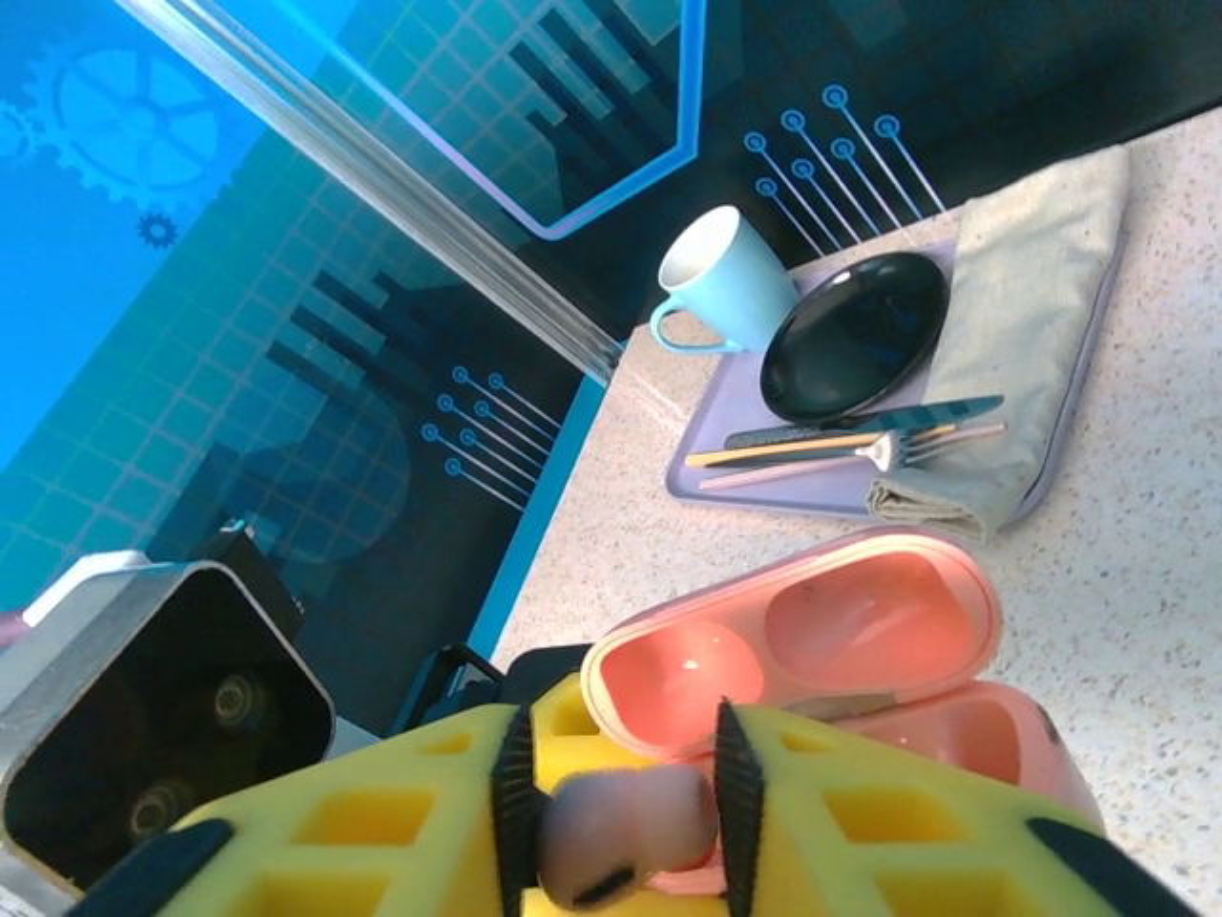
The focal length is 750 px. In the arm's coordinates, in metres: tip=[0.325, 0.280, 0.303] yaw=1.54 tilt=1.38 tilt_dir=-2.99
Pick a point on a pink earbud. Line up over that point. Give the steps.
Pink earbud: at (615, 833)
Going straight down, the gripper lands at: (624, 743)
Error right in the image ~ -0.001 m
Error up in the image ~ -0.012 m
Image right, in the arm's axes = (cos(yaw), sin(yaw)) = (cos(1.54), sin(1.54)) = (0.031, 1.000)
Image up, in the arm's axes = (-sin(yaw), cos(yaw)) = (-1.000, 0.031)
Move = error right * image right + error up * image up = -0.001 * (0.031, 1.000) + (-0.012) * (-1.000, 0.031) = (0.012, -0.001) m
Target = tip + move = (0.325, 0.280) + (0.012, -0.001) = (0.337, 0.279) m
Distance to move = sqrt(0.012**2 + (-0.001)**2) = 0.012 m
Lined up to begin with (within 0.02 m)? 0.012 < 0.02, so yes
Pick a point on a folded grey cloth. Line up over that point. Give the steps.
Folded grey cloth: at (1032, 308)
Going straight down, the gripper lands at: (624, 743)
Error right in the image ~ 0.083 m
Error up in the image ~ 0.331 m
Image right, in the arm's axes = (cos(yaw), sin(yaw)) = (cos(1.54), sin(1.54)) = (0.031, 1.000)
Image up, in the arm's axes = (-sin(yaw), cos(yaw)) = (-1.000, 0.031)
Move = error right * image right + error up * image up = 0.083 * (0.031, 1.000) + 0.331 * (-1.000, 0.031) = (-0.328, 0.093) m
Target = tip + move = (0.325, 0.280) + (-0.328, 0.093) = (-0.003, 0.373) m
Distance to move = sqrt((-0.328)**2 + 0.093**2) = 0.341 m
Lined up to begin with (within 0.02 m)? 0.341 >= 0.02, so no
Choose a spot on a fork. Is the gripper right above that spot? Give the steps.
Fork: at (898, 453)
Going straight down, the gripper lands at: (624, 743)
Error right in the image ~ -0.020 m (measured parallel to the ground, though from here the point appears right of the landing spot)
Error up in the image ~ 0.292 m
Image right, in the arm's axes = (cos(yaw), sin(yaw)) = (cos(1.54), sin(1.54)) = (0.031, 1.000)
Image up, in the arm's axes = (-sin(yaw), cos(yaw)) = (-1.000, 0.031)
Move = error right * image right + error up * image up = -0.020 * (0.031, 1.000) + 0.292 * (-1.000, 0.031) = (-0.293, -0.011) m
Target = tip + move = (0.325, 0.280) + (-0.293, -0.011) = (0.032, 0.269) m
Distance to move = sqrt((-0.293)**2 + (-0.011)**2) = 0.293 m
Lined up (within 0.02 m)? 0.293 >= 0.02, so no
